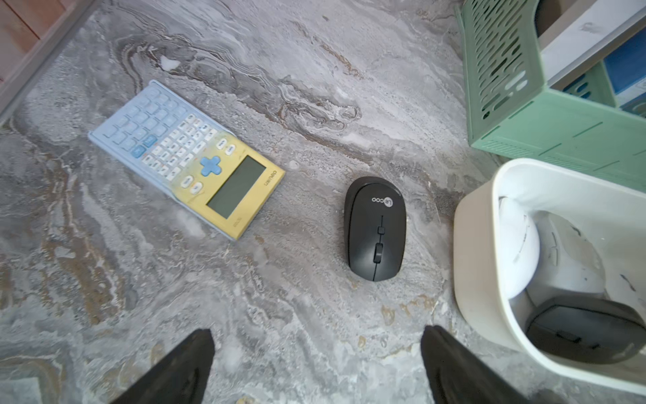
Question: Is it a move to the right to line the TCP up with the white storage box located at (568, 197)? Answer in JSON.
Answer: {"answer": true}

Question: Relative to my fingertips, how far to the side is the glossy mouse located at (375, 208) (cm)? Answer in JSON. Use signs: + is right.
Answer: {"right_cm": 5.4}

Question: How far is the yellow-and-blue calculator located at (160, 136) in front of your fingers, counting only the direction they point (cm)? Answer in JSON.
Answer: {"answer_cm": 15.3}

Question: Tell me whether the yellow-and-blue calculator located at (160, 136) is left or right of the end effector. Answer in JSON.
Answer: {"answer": "left"}

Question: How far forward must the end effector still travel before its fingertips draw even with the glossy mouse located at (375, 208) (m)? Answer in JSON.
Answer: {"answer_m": 0.123}

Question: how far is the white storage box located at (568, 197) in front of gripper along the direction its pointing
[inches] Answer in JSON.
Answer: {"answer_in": 5.8}

